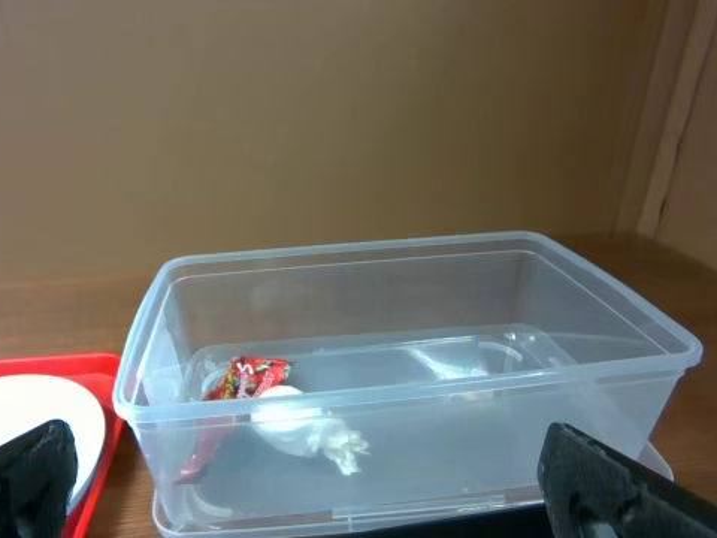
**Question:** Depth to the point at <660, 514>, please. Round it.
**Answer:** 0.07 m

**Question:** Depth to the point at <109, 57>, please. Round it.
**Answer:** 0.48 m

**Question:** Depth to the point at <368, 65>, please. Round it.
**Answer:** 0.55 m

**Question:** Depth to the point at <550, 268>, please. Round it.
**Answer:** 0.40 m

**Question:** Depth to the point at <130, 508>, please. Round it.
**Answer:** 0.28 m

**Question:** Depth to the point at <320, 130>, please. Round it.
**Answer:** 0.57 m

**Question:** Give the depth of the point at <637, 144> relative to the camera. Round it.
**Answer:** 0.66 m

